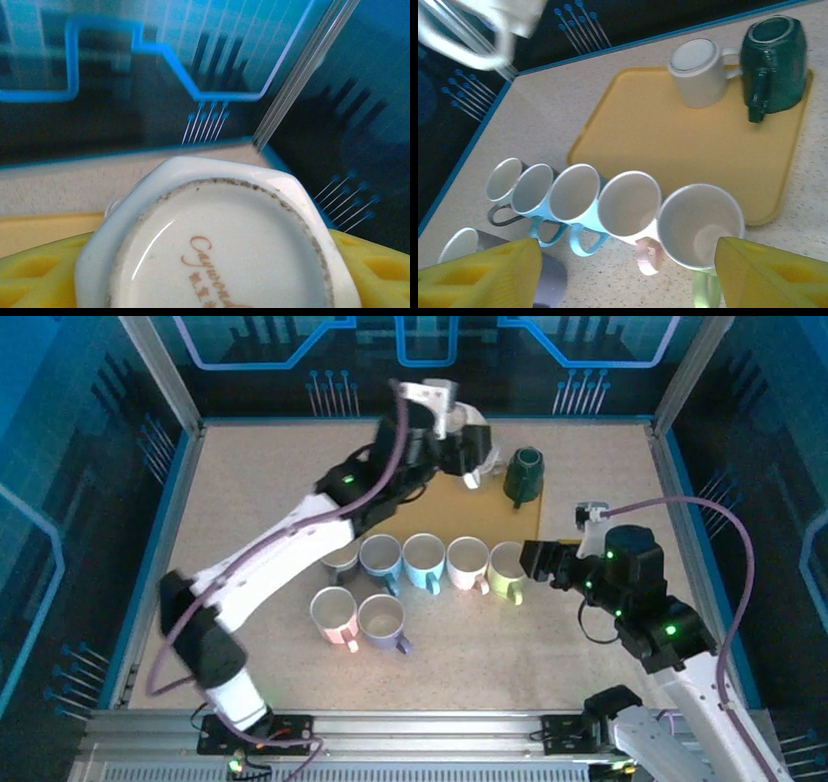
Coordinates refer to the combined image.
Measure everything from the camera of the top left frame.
[request] From where the camera sits, does the spot at pixel <359, 111> lie nearer than the spot at pixel <102, 84>? Yes or no?
[reply] no
[request] From where the camera sits, does the white mug near <218, 237> lie nearer than the spot at pixel <7, 149>? Yes or no?
[reply] yes
[request] From where the camera sits, does the spot at pixel <178, 99> lie nearer than the spot at pixel <233, 122>? Yes or no?
[reply] yes
